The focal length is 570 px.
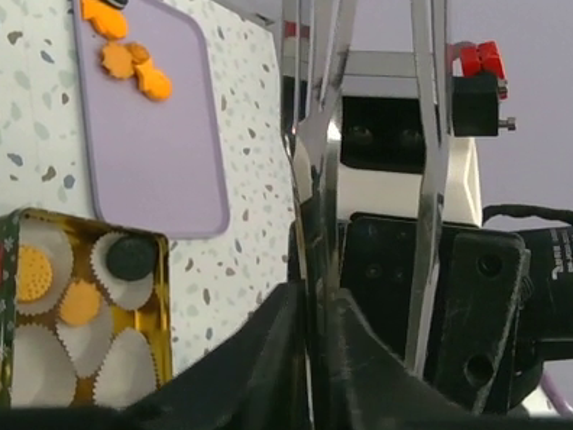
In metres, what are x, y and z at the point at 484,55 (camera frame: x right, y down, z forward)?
(0.067, -0.054, 0.185)

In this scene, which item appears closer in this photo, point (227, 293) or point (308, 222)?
point (308, 222)

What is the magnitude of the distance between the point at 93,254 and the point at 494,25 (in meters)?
0.684

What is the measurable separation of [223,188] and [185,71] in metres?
0.164

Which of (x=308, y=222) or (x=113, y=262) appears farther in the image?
(x=113, y=262)

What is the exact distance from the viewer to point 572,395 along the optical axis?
2.635 feet

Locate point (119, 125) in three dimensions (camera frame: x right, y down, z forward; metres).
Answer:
(-0.184, -0.100, 0.645)

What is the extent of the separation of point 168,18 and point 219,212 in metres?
0.265

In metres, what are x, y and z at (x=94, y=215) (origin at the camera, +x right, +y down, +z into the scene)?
(-0.193, 0.000, 0.595)

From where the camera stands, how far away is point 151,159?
0.675 meters

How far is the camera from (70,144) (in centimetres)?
58.5

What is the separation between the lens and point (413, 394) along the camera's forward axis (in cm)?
7.7

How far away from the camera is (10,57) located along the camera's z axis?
1.788 ft

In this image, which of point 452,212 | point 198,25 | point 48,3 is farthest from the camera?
point 198,25

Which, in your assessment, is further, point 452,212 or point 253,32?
point 253,32

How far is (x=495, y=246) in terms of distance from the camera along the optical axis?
0.176 metres

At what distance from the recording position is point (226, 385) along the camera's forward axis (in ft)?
0.272

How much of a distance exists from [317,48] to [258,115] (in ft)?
2.661

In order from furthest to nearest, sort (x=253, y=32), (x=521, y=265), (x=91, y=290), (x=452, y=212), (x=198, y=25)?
(x=253, y=32) > (x=198, y=25) > (x=91, y=290) > (x=452, y=212) > (x=521, y=265)

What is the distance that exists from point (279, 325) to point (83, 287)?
0.463m

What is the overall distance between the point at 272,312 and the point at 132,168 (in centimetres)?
56.0

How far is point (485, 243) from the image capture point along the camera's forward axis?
0.582 feet

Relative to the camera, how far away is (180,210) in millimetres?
704
